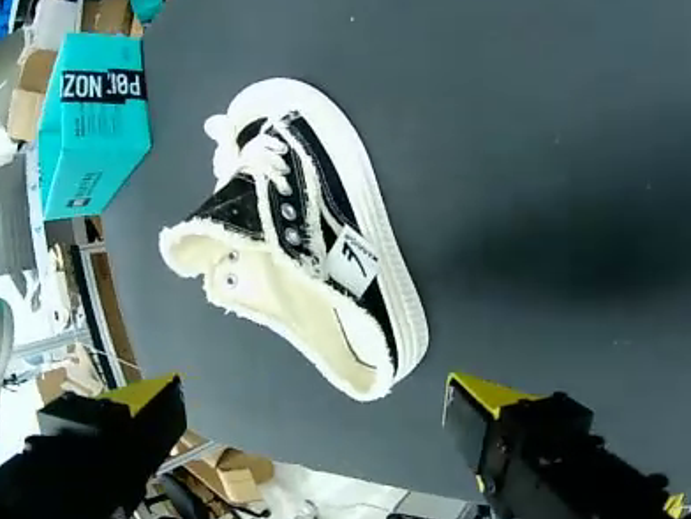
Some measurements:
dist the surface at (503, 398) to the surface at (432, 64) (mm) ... 218
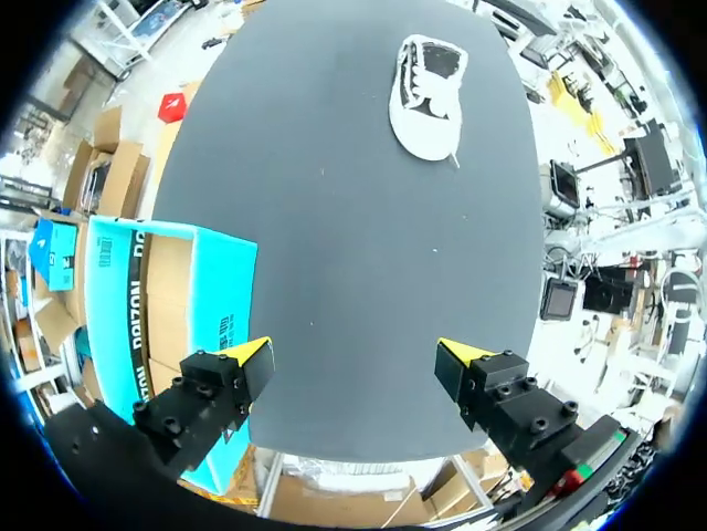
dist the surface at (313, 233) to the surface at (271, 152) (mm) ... 140
